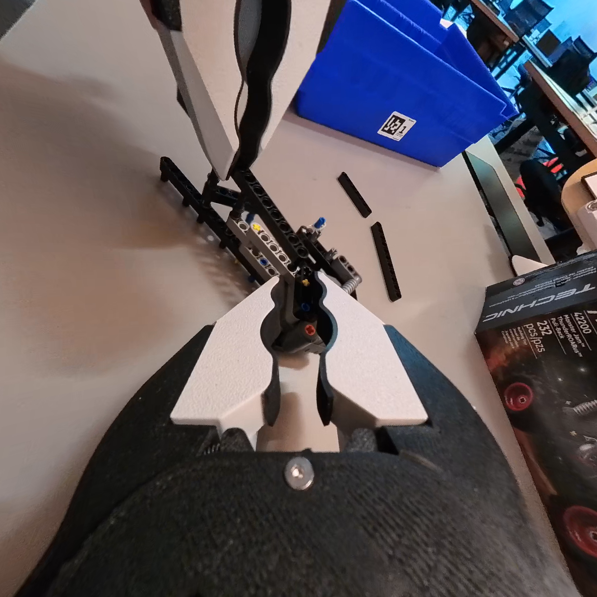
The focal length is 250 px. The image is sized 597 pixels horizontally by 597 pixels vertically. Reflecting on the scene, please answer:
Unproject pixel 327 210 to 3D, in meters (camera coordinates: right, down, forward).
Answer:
(0.029, -0.087, 0.247)

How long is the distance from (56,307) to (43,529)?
93 millimetres

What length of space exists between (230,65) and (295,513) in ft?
0.440

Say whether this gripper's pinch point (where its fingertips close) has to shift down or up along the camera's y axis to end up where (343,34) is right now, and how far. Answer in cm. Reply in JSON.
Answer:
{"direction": "up", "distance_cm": 21.7}

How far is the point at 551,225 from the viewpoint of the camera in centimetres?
195.8

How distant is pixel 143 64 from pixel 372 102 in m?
0.229

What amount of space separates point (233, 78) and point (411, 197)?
0.975ft

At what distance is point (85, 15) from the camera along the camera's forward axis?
209 millimetres

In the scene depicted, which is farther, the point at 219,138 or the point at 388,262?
the point at 388,262

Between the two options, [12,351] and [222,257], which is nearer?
[12,351]

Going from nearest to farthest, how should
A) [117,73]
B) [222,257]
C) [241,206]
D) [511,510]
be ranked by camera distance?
1. [511,510]
2. [241,206]
3. [222,257]
4. [117,73]

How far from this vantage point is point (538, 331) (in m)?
0.223

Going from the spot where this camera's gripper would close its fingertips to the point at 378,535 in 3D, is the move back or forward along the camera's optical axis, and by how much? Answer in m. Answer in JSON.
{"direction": "back", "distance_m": 0.111}

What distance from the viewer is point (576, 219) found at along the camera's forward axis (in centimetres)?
30.0

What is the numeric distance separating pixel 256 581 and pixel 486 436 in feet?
0.186

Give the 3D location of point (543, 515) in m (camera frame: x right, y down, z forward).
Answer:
(0.206, 0.182, 0.211)

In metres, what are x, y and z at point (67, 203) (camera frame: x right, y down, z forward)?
(-0.135, -0.056, 0.147)

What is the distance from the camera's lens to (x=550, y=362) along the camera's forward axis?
0.215 meters

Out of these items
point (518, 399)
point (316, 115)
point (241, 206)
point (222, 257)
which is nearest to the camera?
point (241, 206)

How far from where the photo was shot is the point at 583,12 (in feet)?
12.091

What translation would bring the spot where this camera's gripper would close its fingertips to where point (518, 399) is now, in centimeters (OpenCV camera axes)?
(20.5, 10.8, 8.1)

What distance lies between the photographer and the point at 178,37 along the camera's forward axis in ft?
0.257

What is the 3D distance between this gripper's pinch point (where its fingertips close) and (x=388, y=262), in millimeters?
127

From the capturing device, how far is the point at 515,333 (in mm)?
238

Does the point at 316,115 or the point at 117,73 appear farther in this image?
the point at 316,115

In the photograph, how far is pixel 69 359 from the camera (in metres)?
0.120

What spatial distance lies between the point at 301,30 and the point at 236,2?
3.0 cm
